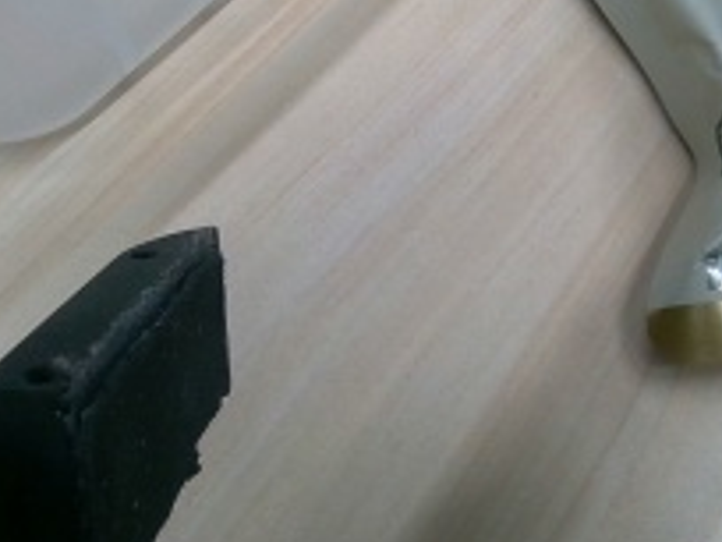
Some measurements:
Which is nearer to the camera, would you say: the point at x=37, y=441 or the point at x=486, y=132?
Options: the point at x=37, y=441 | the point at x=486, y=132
the point at x=37, y=441
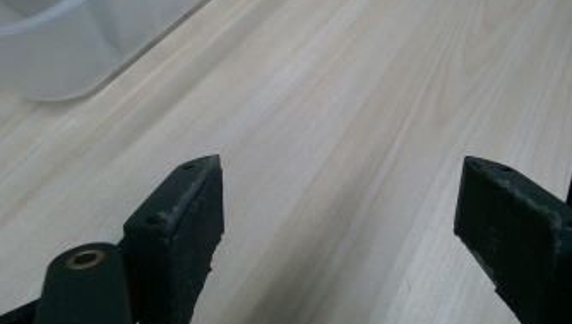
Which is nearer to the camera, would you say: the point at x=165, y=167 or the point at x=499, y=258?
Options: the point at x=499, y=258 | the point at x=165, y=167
the point at x=499, y=258
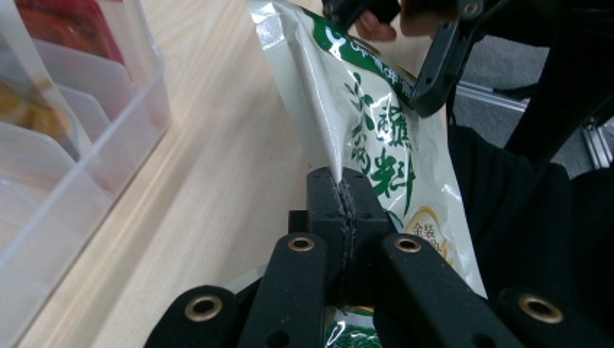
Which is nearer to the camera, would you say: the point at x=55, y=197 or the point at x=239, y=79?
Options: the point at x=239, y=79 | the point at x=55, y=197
the point at x=55, y=197
